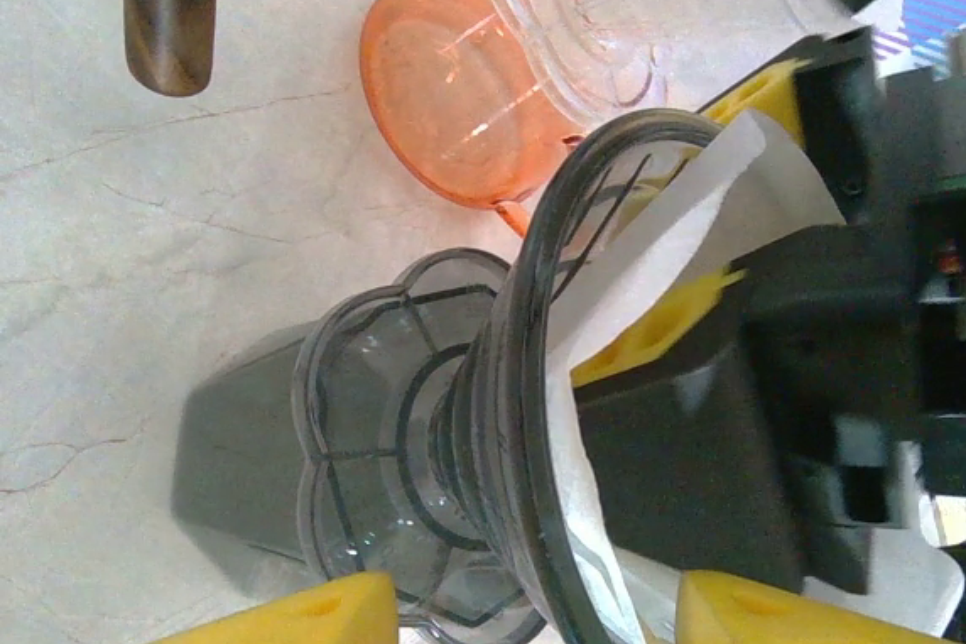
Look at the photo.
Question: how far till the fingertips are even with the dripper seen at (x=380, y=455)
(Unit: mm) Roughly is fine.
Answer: approx. 51 millimetres

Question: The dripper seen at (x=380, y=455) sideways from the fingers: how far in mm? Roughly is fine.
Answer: 33 millimetres left

